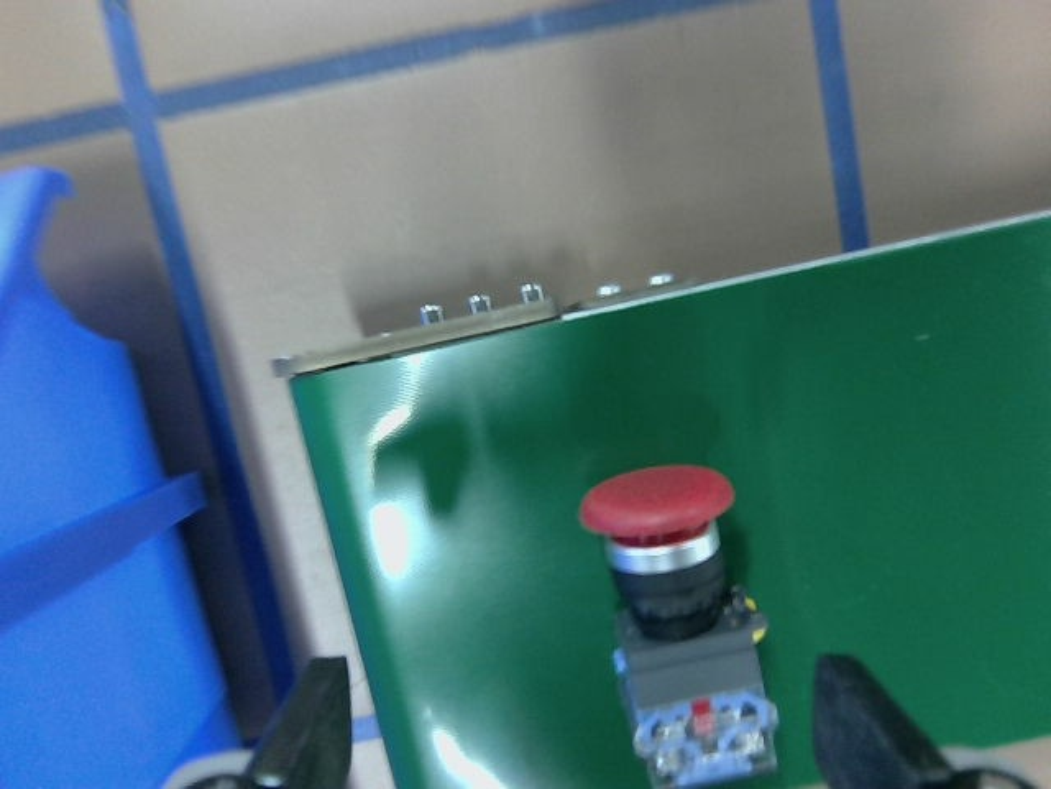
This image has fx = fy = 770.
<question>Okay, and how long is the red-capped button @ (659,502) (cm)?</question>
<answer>Roughly 4.2 centimetres at its longest.</answer>
